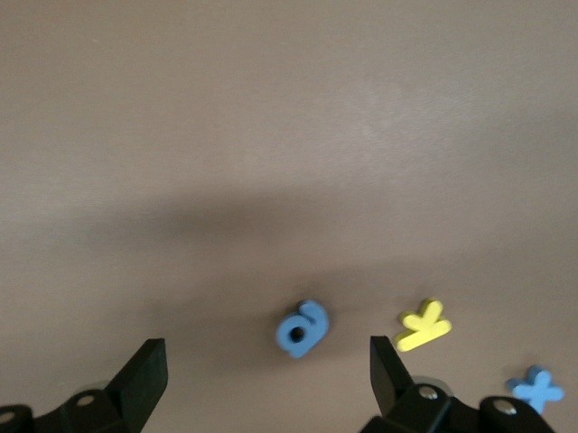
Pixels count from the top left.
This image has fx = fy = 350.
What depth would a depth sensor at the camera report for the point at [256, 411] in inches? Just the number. 8.9
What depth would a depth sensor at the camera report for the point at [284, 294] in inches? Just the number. 8.6
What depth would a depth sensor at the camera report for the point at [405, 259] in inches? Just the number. 8.4
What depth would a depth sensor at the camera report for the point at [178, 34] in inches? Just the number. 7.9
